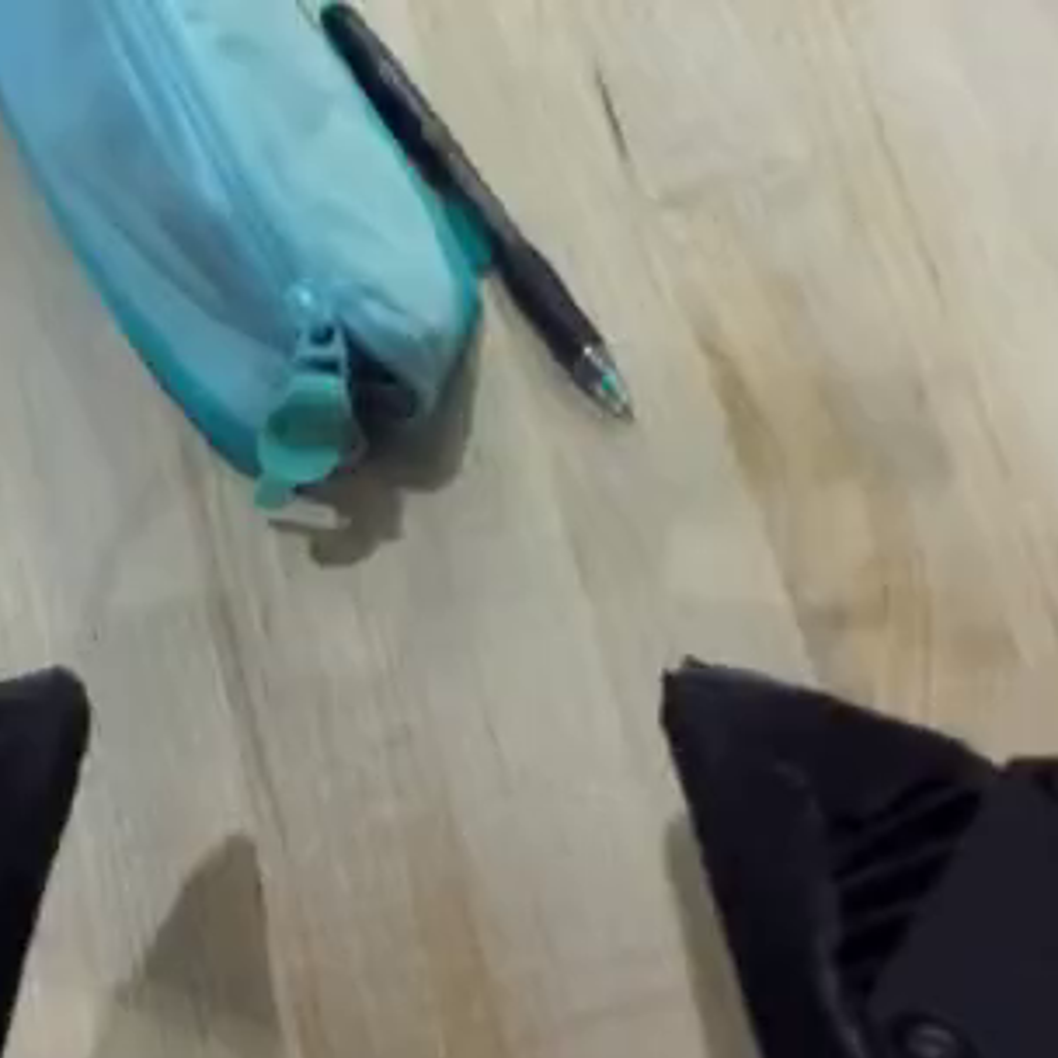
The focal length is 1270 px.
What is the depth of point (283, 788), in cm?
30.4
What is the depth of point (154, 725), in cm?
31.1
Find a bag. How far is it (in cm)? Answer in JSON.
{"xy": [255, 224], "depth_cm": 25.4}
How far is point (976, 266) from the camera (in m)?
0.321
